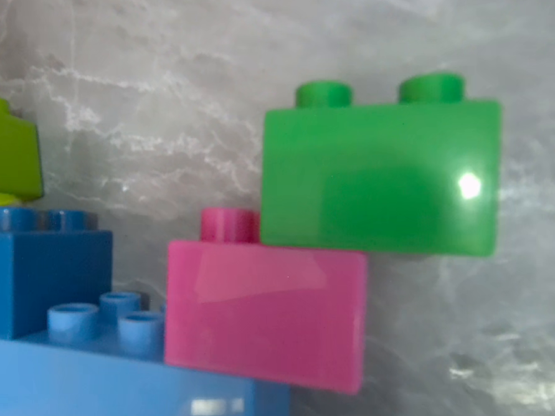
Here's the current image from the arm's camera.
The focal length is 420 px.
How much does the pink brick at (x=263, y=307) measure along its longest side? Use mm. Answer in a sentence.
At its longest, the pink brick at (x=263, y=307) measures roughly 31 millimetres.
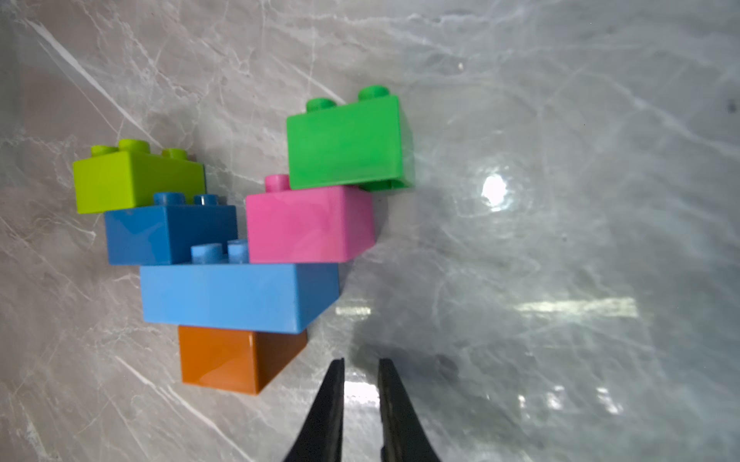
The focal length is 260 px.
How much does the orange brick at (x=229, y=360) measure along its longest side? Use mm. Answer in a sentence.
At its longest, the orange brick at (x=229, y=360) measures roughly 36 millimetres.
